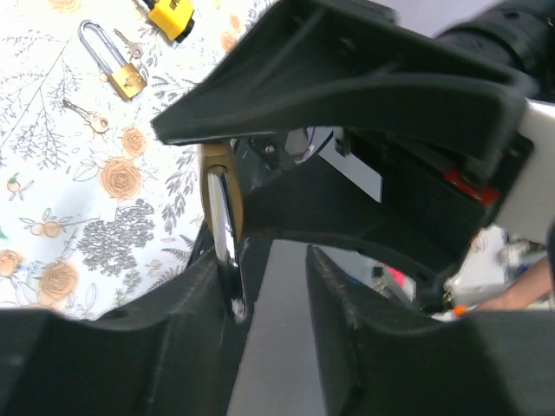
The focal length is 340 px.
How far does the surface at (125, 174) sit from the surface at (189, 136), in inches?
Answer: 9.1 in.
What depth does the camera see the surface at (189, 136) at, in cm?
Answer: 12.8 cm.
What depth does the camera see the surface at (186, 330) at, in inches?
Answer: 2.8 in.
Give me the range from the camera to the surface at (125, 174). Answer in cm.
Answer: 33.0 cm.
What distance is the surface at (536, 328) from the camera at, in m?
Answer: 0.033 m.
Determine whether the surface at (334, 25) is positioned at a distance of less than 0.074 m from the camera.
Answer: No.
